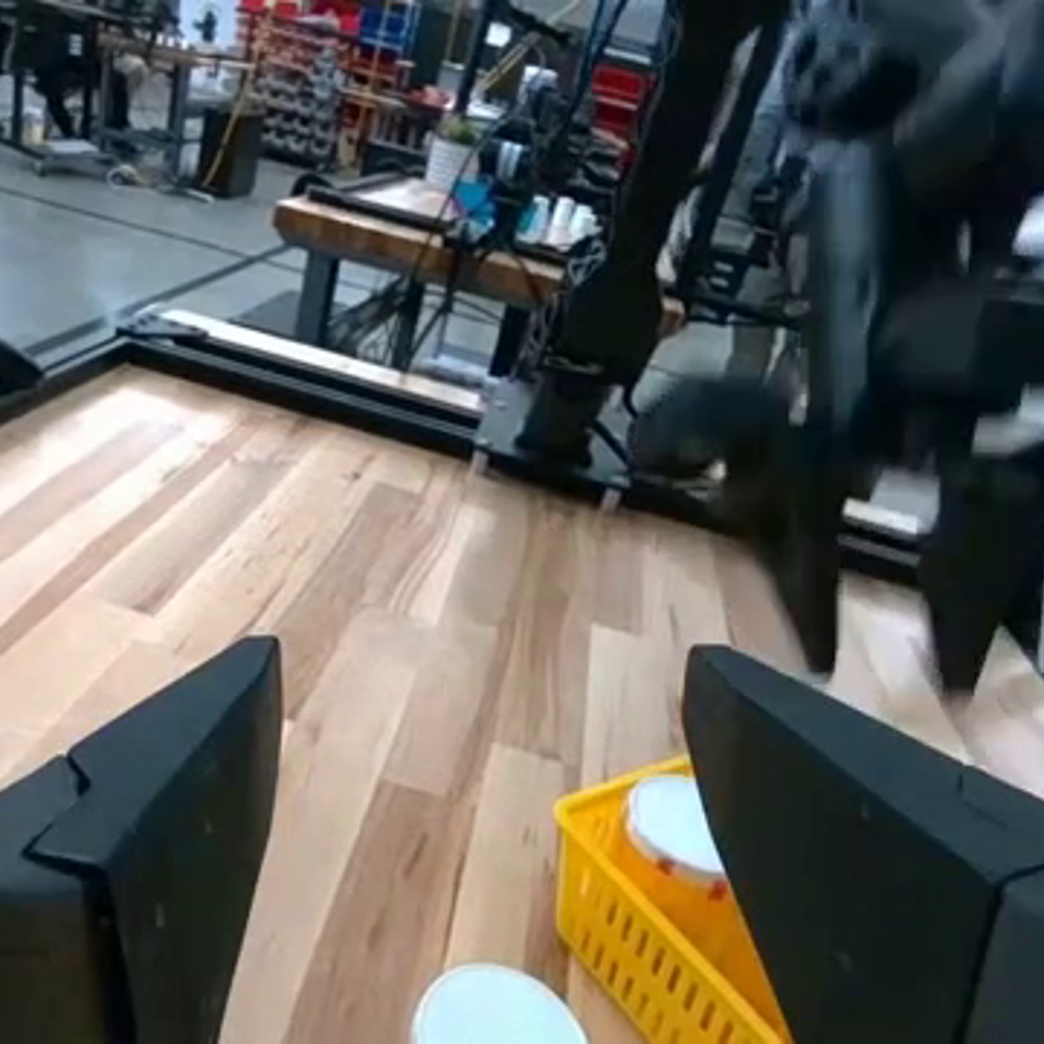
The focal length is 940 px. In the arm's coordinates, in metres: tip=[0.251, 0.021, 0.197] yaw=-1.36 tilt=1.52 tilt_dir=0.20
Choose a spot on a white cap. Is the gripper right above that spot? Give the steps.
White cap: at (494, 999)
Where the gripper would land: below the picture
Error right in the picture ≈ 0.041 m
Error up in the picture ≈ 0.081 m
Picture right, in the arm's axes = (cos(yaw), sin(yaw)) = (cos(-1.36), sin(-1.36)) = (0.209, -0.978)
Picture up, in the arm's axes = (-sin(yaw), cos(yaw)) = (0.978, 0.209)
Move = error right × picture right + error up × picture up = 0.041 × (0.209, -0.978) + 0.081 × (0.978, 0.209) = (0.088, -0.023) m
Goal = tip + move = (0.251, 0.021) + (0.088, -0.023) = (0.339, -0.002) m
Length of the move = √(0.088² + (-0.023)²) = 0.091 m
Lined up (within 0.02 m)? 0.091 ≥ 0.02, so no
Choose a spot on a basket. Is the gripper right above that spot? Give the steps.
Basket: at (680, 999)
Where the gripper would land: below the picture
Error right in the picture ≈ 0.112 m
Error up in the picture ≈ 0.119 m
Picture right, in the arm's axes = (cos(yaw), sin(yaw)) = (cos(-1.36), sin(-1.36)) = (0.209, -0.978)
Picture up, in the arm's axes = (-sin(yaw), cos(yaw)) = (0.978, 0.209)
Move = error right × picture right + error up × picture up = 0.112 × (0.209, -0.978) + 0.119 × (0.978, 0.209) = (0.140, -0.085) m
Goal = tip + move = (0.251, 0.021) + (0.140, -0.085) = (0.391, -0.064) m
Length of the move = √(0.140² + (-0.085)²) = 0.164 m
Lined up (within 0.02 m)? 0.164 ≥ 0.02, so no
